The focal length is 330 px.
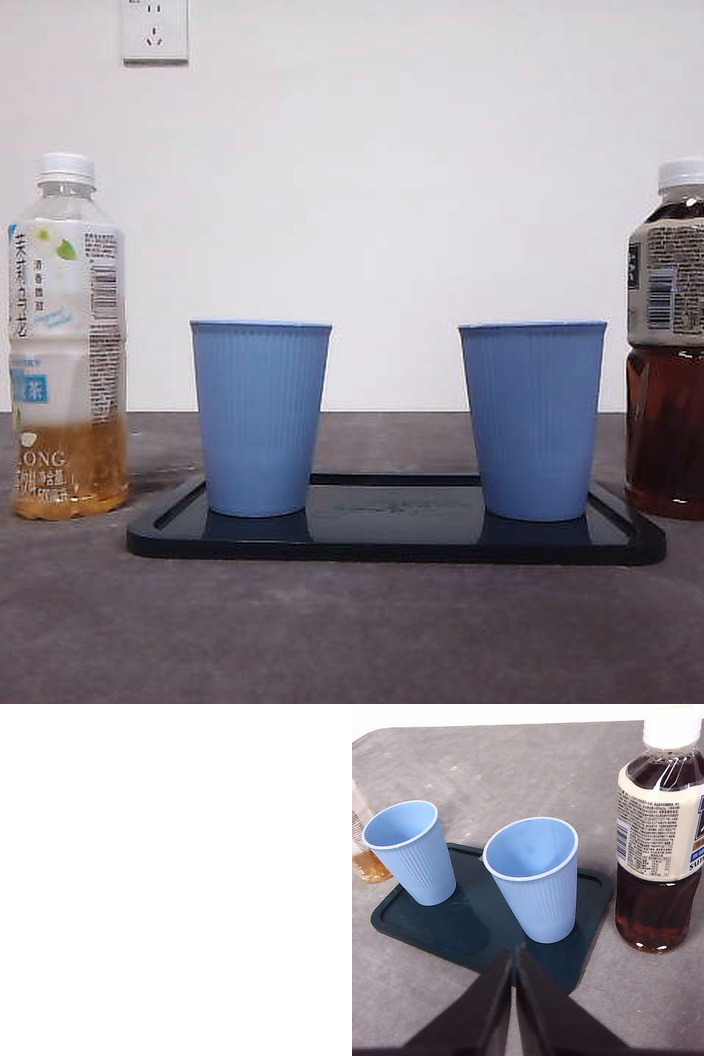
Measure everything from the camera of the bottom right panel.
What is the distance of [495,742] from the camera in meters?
0.704

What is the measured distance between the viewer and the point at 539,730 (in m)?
0.700

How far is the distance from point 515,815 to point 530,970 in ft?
1.394

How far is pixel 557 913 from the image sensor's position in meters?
0.298

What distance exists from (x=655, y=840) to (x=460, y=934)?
228mm

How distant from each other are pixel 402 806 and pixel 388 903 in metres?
0.125

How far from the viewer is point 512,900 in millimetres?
285

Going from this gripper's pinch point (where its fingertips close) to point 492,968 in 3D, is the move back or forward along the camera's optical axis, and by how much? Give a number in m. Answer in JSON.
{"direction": "back", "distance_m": 0.021}

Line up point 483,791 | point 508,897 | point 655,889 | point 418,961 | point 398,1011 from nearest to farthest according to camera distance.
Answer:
point 655,889
point 508,897
point 398,1011
point 418,961
point 483,791

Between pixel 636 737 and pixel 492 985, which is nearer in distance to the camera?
pixel 492 985

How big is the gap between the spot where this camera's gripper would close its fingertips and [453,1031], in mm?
54

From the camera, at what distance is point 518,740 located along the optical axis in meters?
0.686

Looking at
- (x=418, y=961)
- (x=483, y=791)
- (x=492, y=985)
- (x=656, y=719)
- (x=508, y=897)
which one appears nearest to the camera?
(x=492, y=985)

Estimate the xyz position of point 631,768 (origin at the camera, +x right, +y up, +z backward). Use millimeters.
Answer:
(66, 71, -216)

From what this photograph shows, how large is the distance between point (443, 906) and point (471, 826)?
0.530 ft

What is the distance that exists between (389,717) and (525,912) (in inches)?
32.47

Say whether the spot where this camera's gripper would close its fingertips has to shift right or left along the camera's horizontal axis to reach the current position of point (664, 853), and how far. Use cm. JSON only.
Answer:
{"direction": "right", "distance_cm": 9.5}

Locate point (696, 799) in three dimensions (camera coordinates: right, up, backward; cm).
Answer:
(9.8, 4.7, -19.8)

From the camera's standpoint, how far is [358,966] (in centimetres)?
36.2

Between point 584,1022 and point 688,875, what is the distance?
0.660 feet

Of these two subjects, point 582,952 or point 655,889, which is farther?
point 582,952

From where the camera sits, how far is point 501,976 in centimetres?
9.7

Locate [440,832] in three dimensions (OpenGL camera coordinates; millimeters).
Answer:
(-95, 51, -353)

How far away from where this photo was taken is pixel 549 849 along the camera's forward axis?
32.2cm

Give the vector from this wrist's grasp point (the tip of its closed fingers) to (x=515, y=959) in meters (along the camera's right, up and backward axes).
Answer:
(-0.008, -0.050, -0.207)

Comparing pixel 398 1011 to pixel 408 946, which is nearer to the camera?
pixel 398 1011

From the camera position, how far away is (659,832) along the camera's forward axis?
21.5cm
